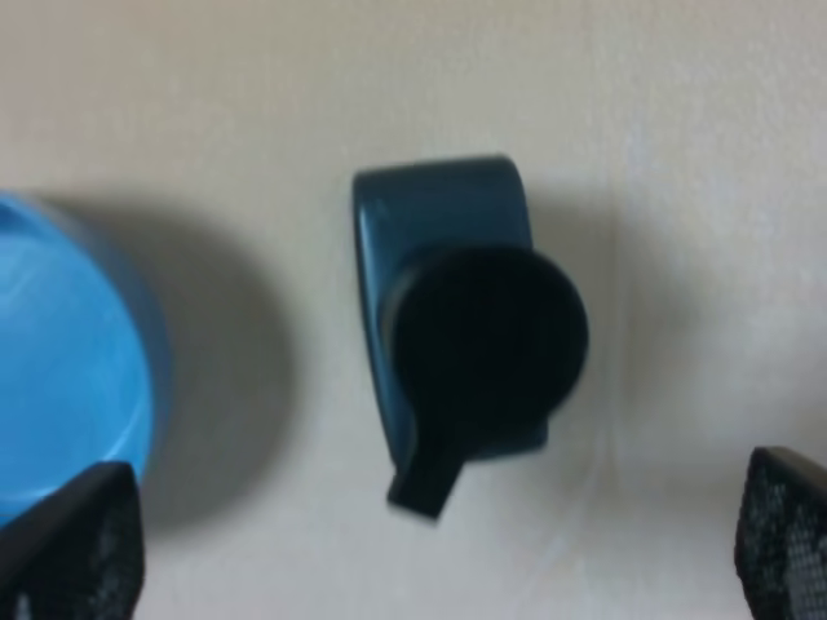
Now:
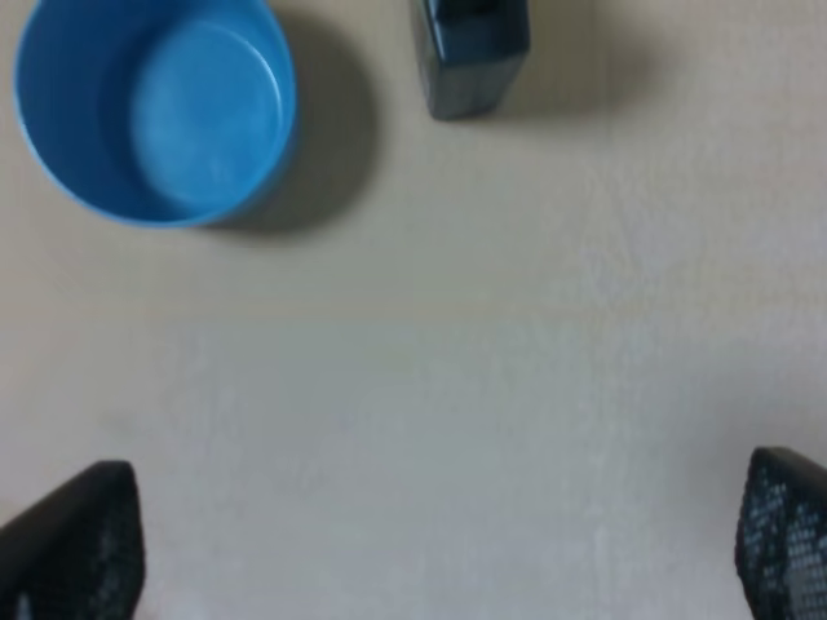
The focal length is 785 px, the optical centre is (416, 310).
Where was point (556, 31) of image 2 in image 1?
[571, 249]
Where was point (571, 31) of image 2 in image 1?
[593, 250]
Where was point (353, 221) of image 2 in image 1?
[256, 510]
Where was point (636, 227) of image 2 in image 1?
[663, 528]
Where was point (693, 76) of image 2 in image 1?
[758, 322]
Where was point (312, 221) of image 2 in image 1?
[192, 509]
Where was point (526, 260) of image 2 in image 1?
[507, 569]
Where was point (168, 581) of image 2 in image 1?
out of view
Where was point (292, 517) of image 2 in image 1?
out of view
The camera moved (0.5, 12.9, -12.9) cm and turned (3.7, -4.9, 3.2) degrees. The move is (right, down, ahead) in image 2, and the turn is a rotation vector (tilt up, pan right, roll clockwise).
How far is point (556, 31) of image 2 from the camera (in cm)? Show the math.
Same point in image 1: (571, 249)
Lens distortion: small
With the camera's turn undone = (571, 249) rotated by (-3.7, 4.9, -3.2) degrees = (639, 288)
Shift in y = 288 - 31 = 257 px
Pixels from centre = 288 - 310 = -22 px
Depth = (focal length * move down - pixels from centre * move ahead) / shift = (785 * 12.9 - (-22) * (-12.9)) / 257 = (10126.5 - 283.8) / 257 = 9842.7 / 257 = 38.3 cm
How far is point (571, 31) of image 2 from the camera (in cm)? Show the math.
Same point in image 1: (593, 250)
Lens distortion: small
With the camera's turn undone = (593, 250) rotated by (-3.7, 4.9, -3.2) degrees = (662, 288)
Shift in y = 288 - 31 = 257 px
Pixels from centre = 288 - 310 = -22 px
Depth = (focal length * move down - pixels from centre * move ahead) / shift = (785 * 12.9 - (-22) * (-12.9)) / 257 = (10126.5 - 283.8) / 257 = 9842.7 / 257 = 38.3 cm
